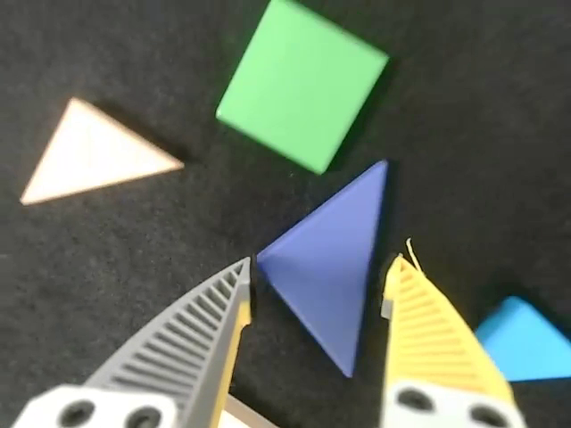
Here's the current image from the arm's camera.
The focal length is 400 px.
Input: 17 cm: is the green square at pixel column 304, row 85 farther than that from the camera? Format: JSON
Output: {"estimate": false}
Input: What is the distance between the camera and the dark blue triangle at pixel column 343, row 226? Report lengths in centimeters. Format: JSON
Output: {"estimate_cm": 11.7}
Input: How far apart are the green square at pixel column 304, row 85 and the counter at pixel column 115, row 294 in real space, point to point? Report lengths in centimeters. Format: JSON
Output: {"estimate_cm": 8.4}
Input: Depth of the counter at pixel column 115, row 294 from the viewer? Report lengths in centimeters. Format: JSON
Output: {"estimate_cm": 12.6}
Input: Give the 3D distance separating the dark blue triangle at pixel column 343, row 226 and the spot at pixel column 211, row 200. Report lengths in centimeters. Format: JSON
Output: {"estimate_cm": 4.0}
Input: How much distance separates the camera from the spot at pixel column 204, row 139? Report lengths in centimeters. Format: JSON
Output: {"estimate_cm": 11.9}
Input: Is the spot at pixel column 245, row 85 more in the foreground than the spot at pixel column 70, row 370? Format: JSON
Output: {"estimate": true}
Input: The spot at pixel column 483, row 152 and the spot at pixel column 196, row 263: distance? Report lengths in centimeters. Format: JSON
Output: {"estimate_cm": 8.7}
